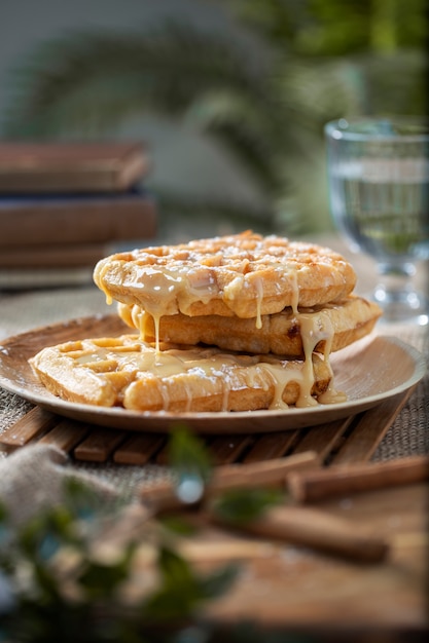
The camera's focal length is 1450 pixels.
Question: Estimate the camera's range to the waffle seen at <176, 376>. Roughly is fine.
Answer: 63 centimetres.

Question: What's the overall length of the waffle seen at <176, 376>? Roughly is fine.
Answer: 13 centimetres.

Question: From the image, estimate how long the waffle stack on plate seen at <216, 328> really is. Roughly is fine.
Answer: 16 centimetres.

